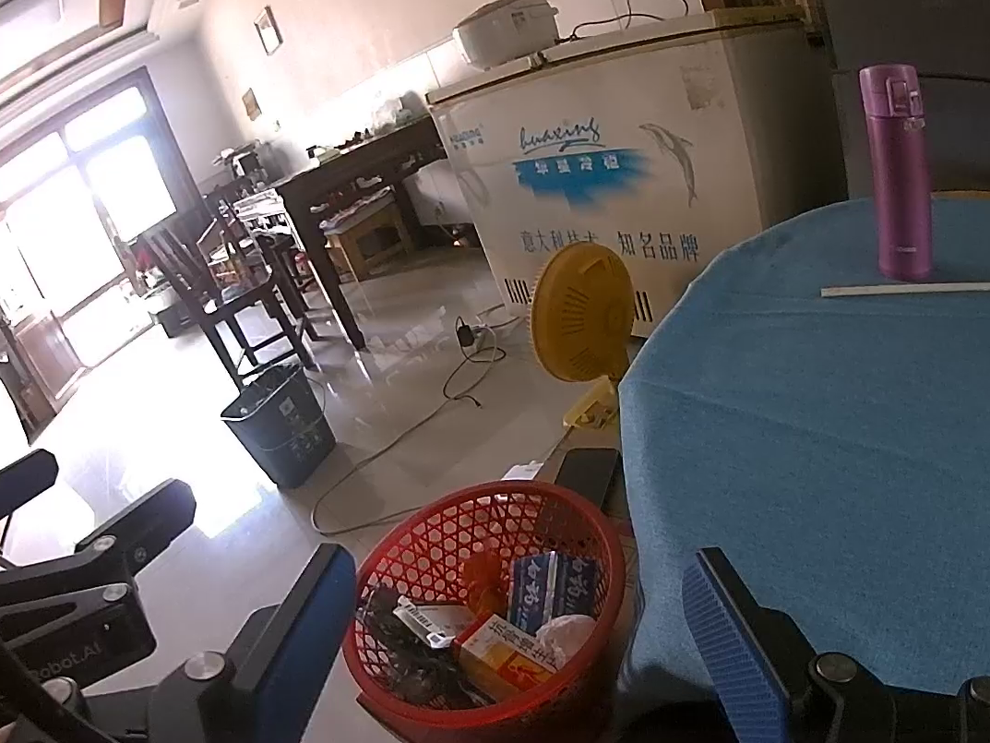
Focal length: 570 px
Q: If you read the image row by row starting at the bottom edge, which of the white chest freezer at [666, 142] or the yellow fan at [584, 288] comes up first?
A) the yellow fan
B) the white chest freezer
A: A) the yellow fan
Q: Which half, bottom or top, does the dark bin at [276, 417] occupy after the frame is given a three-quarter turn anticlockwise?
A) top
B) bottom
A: A) top
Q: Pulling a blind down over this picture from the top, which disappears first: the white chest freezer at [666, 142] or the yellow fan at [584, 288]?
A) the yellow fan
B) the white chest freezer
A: B) the white chest freezer
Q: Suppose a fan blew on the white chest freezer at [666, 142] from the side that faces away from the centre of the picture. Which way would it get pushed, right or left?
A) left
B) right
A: A) left
